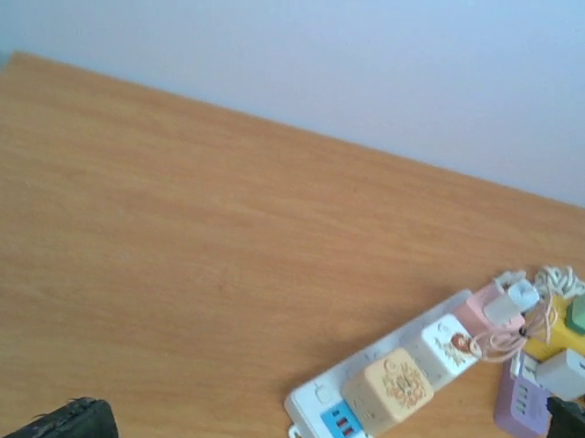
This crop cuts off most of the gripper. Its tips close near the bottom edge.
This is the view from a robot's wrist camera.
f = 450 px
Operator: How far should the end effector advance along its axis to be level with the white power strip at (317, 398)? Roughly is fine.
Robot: 10 inches
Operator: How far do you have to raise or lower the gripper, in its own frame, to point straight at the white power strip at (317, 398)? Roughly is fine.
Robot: 9 inches down
